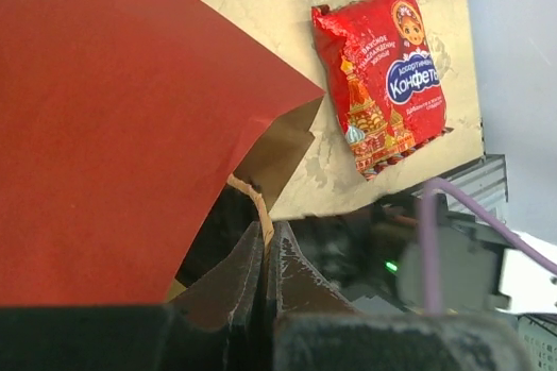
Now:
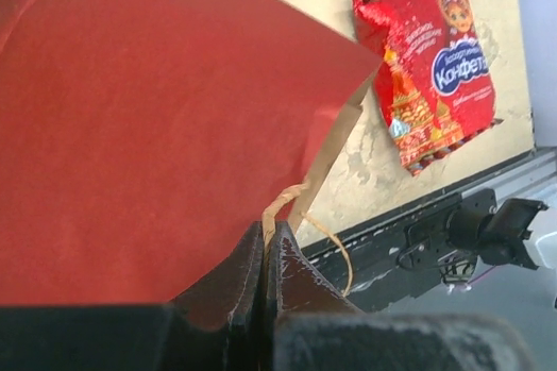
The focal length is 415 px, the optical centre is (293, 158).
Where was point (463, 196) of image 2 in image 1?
[418, 199]
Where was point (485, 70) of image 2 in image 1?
[436, 82]
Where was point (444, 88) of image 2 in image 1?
[398, 98]
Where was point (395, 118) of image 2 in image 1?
[351, 125]
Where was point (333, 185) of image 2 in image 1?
[291, 189]
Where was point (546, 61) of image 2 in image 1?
[495, 74]
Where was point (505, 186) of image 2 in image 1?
[456, 191]
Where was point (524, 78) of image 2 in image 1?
[474, 89]
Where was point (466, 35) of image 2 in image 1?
[418, 48]
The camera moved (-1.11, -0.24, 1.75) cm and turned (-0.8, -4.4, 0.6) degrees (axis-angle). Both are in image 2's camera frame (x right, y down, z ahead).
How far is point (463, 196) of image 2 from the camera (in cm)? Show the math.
Match in image 1: (418, 199)
Lens distortion: small
Corrected for the turn = (418, 199) rotated by (0.8, 4.4, -0.6) degrees = (454, 193)
Disparity in x = 454 - 463 = -9 px, too small to triangulate
Estimated depth ≈ 66.4 cm
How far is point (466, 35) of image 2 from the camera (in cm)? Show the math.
Match in image 1: (418, 48)
Lens distortion: small
Corrected for the turn = (418, 48) rotated by (0.8, 4.4, -0.6) degrees = (453, 37)
Disparity in x = 453 - 466 = -13 px
Pixels from centre = 453 - 293 = 160 px
Depth = (focal length × move right - pixels from centre × move ahead) / disparity = (415 × (-1.11) - 160 × 1.75) / (-13) = (-460.65 - 280) / (-13) = -740.65 / (-13) = 57.0 cm
